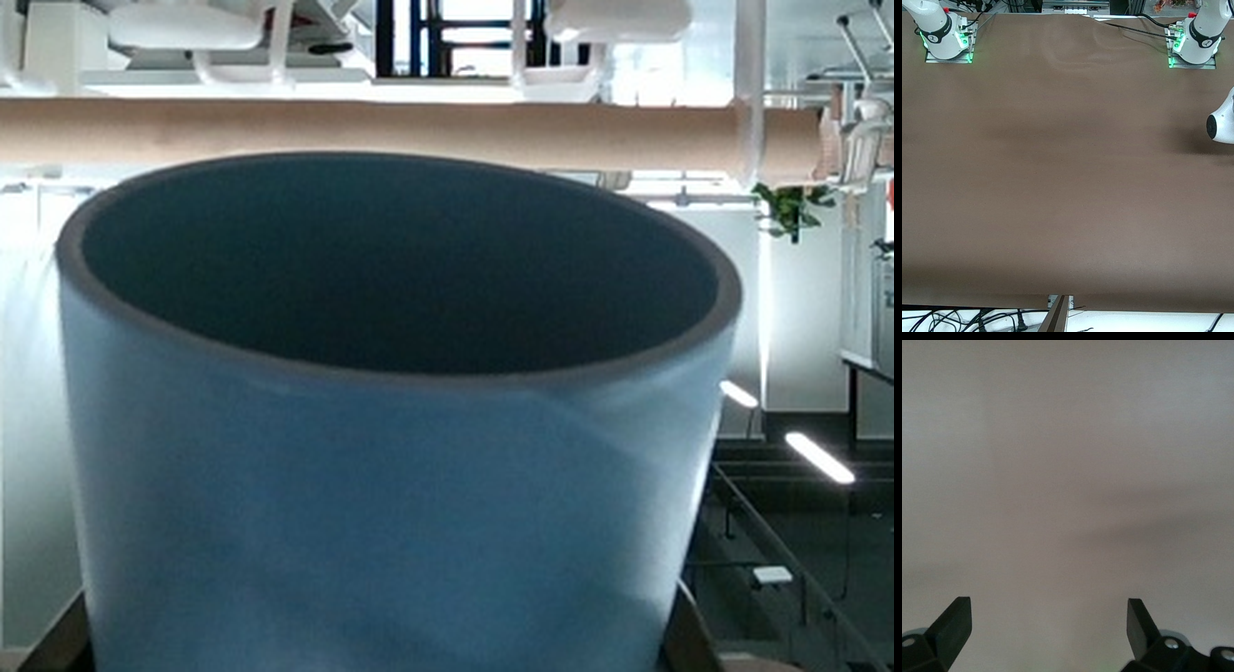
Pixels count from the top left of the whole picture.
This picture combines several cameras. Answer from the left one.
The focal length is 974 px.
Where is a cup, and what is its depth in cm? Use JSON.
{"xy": [399, 531], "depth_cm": 8.5}
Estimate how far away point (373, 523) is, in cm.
8.5
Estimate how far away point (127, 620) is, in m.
0.100
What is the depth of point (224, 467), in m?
0.086
